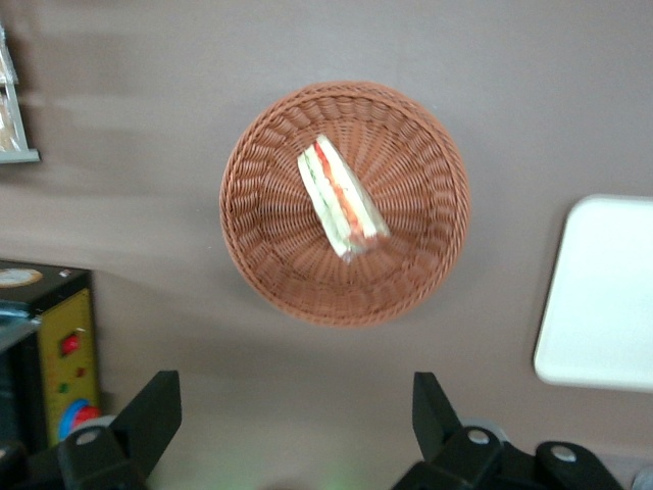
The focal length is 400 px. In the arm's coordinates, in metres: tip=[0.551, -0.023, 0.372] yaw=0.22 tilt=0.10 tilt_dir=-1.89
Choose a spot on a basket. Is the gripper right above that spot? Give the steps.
Basket: at (266, 256)
Spot straight below the gripper: (328, 239)
Offset right in the image ≈ -0.086 m
Offset up in the image ≈ -0.045 m
Image right, in the arm's axes = (cos(yaw), sin(yaw)) = (cos(0.22), sin(0.22)) = (0.976, 0.218)
Image up, in the arm's axes = (-sin(yaw), cos(yaw)) = (-0.218, 0.976)
Move = offset right × image right + offset up × image up = -0.086 × (0.976, 0.218) + (-0.045) × (-0.218, 0.976) = (-0.074, -0.063) m
Goal = tip + move = (0.551, -0.023) + (-0.074, -0.063) = (0.477, -0.086) m
Length of the move = √((-0.074)² + (-0.063)²) = 0.097 m
Lined up (within 0.02 m)? 0.097 ≥ 0.02, so no
